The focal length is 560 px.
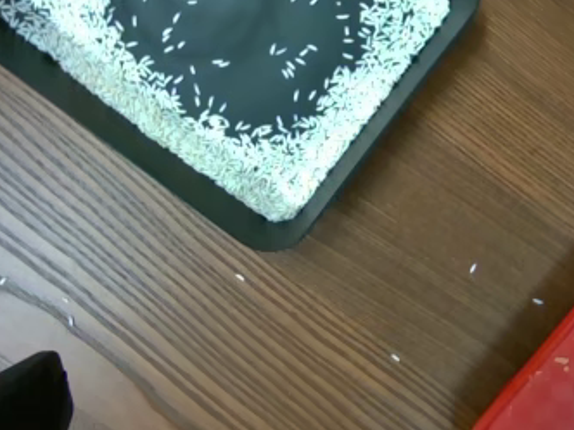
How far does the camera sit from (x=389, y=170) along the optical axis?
32.3 centimetres

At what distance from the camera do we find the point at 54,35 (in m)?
0.329

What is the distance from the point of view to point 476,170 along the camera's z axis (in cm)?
31.6

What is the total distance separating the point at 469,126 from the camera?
0.312 meters

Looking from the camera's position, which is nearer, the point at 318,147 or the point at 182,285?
the point at 318,147

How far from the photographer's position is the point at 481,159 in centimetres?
31.5

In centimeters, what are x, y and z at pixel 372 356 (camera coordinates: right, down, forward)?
(5.3, 8.6, 34.5)

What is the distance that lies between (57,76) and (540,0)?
0.904 feet

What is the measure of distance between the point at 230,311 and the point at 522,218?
184mm

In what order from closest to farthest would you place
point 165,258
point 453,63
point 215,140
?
point 453,63 → point 215,140 → point 165,258

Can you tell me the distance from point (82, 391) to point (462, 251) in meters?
0.252

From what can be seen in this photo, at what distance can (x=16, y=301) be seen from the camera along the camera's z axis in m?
0.366

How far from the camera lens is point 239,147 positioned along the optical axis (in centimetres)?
32.7

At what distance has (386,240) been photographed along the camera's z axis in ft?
1.084

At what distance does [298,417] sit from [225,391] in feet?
0.157

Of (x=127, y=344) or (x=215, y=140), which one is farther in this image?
(x=127, y=344)

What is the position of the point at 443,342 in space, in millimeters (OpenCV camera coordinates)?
(95, 78, 338)

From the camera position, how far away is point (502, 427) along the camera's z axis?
1.118ft

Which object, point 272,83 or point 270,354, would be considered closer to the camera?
point 272,83

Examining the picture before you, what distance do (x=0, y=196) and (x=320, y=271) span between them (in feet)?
0.649

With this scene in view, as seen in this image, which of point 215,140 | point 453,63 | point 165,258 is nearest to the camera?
point 453,63

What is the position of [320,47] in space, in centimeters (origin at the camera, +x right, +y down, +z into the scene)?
(1.9, -9.4, 31.1)

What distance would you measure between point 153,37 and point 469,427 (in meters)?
0.301
